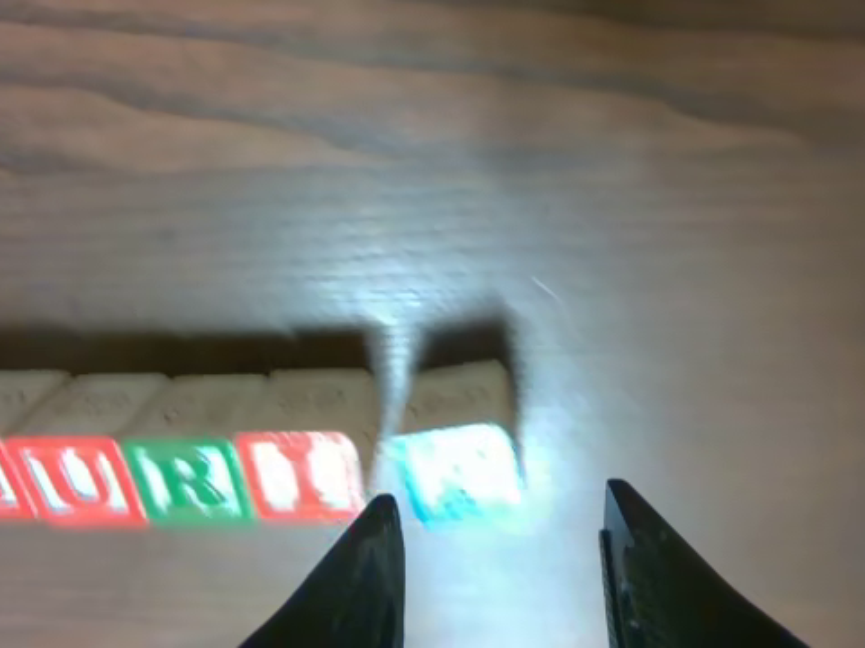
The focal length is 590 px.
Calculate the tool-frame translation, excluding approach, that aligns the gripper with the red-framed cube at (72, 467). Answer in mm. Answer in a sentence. To center the red-framed cube at (72, 467) on the tool axis, the gripper moves 109 millimetres to the left and 27 millimetres down.
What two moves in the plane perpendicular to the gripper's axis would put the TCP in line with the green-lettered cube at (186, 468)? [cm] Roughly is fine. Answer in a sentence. The alignment correction needed for the green-lettered cube at (186, 468) in the gripper's frame is 8 centimetres to the left and 3 centimetres down.
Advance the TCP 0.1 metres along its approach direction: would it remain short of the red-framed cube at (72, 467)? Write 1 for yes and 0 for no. 0
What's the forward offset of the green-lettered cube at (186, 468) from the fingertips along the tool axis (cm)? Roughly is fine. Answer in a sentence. In the pointing direction, the distance still to close between the jaws and the green-lettered cube at (186, 468) is 5 centimetres.
